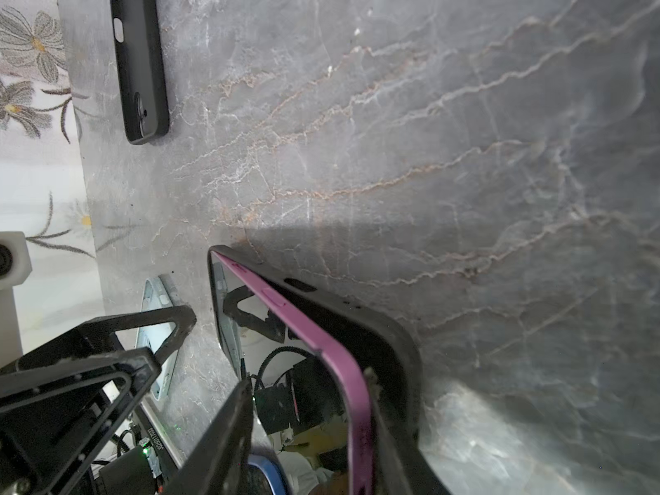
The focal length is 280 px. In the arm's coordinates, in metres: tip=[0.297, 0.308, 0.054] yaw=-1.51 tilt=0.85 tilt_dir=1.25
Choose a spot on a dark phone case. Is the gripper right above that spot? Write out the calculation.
Dark phone case: pixel (138, 52)
Spot straight below the gripper: (369, 346)
Error right in the image ≈ -0.232 m
Error up in the image ≈ 0.170 m
Image right, in the arm's axes = (cos(yaw), sin(yaw)) = (cos(-1.51), sin(-1.51)) = (0.061, -0.998)
Image up, in the arm's axes = (-sin(yaw), cos(yaw)) = (0.998, 0.061)
Move = error right * image right + error up * image up = -0.232 * (0.061, -0.998) + 0.170 * (0.998, 0.061) = (0.156, 0.242) m
New position = tip + move = (0.297, 0.308) + (0.156, 0.242) = (0.453, 0.550) m
Distance to move = sqrt(0.156^2 + 0.242^2) = 0.288 m
Lined up (within 0.02 m)? 0.288 >= 0.02, so no
